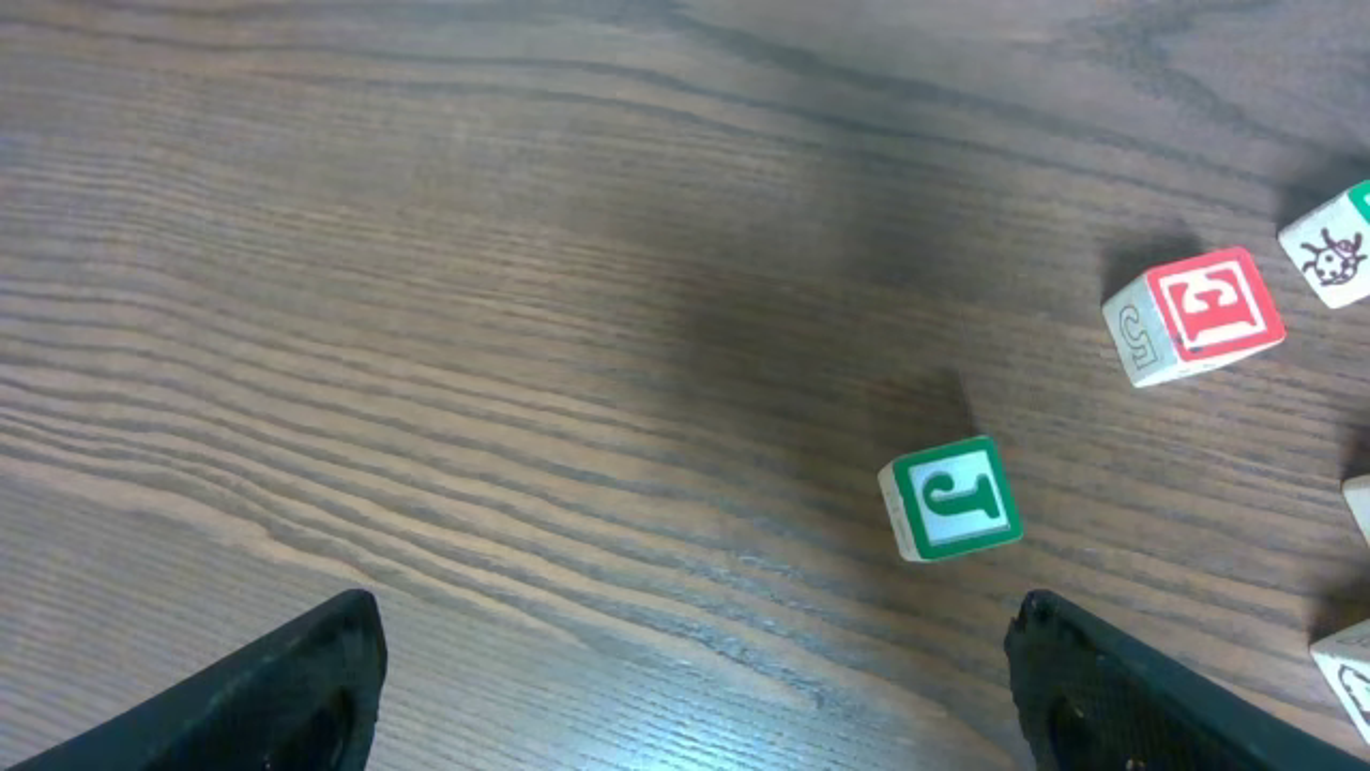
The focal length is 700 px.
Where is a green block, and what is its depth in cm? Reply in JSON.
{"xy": [945, 482], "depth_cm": 19.7}
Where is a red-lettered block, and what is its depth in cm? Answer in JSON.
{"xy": [1191, 318], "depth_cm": 19.8}
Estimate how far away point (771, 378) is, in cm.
24.0
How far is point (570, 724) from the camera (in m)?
0.22
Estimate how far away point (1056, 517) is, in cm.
21.9
